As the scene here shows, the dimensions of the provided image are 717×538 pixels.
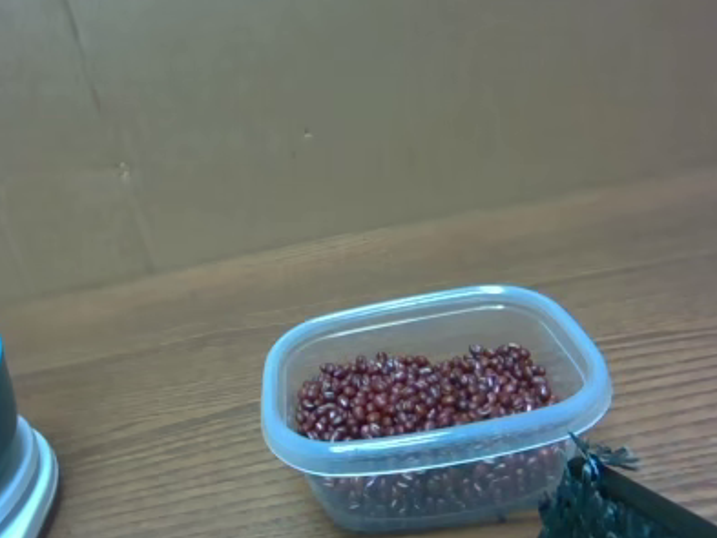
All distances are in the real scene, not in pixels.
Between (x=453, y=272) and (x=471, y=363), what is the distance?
0.640 feet

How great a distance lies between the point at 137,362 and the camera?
47.3 centimetres

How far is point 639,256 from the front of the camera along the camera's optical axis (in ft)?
1.658

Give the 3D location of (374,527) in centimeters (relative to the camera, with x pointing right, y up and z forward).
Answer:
(0.7, -12.7, 29.4)

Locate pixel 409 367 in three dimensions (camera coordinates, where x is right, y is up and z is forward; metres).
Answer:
(0.027, -0.055, 0.338)

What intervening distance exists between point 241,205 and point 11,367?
0.894ft

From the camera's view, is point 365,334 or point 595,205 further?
point 595,205

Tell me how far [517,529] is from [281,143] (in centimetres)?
41.7

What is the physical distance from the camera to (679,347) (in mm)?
399

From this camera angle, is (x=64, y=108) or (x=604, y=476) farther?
(x=64, y=108)

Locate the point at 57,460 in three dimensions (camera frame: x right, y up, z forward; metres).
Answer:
(-0.204, -0.131, 0.377)

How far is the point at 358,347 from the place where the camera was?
35.4cm

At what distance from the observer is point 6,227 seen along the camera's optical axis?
0.589 metres

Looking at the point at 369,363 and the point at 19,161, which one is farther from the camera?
the point at 19,161

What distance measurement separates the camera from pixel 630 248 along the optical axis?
517 millimetres

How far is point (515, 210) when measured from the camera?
0.619 metres

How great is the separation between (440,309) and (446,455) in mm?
112

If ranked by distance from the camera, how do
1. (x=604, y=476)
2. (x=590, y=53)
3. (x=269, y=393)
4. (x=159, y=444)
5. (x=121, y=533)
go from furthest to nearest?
(x=590, y=53)
(x=159, y=444)
(x=121, y=533)
(x=269, y=393)
(x=604, y=476)

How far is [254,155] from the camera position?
1.947 ft

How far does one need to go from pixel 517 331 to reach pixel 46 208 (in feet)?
1.610

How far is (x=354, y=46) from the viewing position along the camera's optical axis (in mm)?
563

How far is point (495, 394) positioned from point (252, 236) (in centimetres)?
38.1

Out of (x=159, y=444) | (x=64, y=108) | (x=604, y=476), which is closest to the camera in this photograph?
(x=604, y=476)
